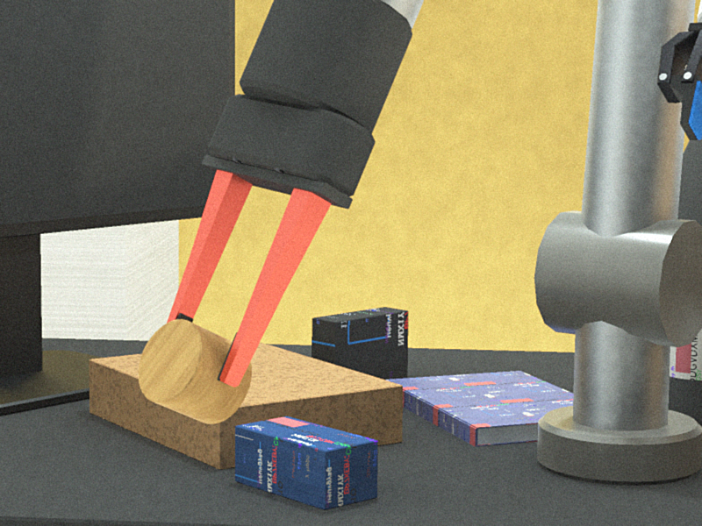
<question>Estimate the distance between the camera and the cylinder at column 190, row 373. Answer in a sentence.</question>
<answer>The depth at the cylinder at column 190, row 373 is 87cm.</answer>
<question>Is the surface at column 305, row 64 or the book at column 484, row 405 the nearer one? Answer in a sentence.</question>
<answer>In the comparison between the surface at column 305, row 64 and the book at column 484, row 405, the closer to the camera is the surface at column 305, row 64.</answer>
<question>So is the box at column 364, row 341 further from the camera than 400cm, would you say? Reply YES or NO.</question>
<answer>NO</answer>
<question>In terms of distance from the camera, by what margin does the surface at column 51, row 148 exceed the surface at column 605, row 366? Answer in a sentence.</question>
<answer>Behind the surface at column 605, row 366, at a greater camera distance, sits the surface at column 51, row 148, by 29cm.</answer>
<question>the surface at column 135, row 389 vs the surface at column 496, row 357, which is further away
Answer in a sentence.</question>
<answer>Between the surface at column 135, row 389 and the surface at column 496, row 357, the more distant from the lens is the surface at column 496, row 357.</answer>
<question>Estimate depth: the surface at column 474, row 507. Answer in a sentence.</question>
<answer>Relative to the camera, the surface at column 474, row 507 sits at a depth of 119cm.</answer>
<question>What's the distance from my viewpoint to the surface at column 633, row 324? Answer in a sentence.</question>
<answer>Relative to the camera, the surface at column 633, row 324 sits at a depth of 124cm.</answer>
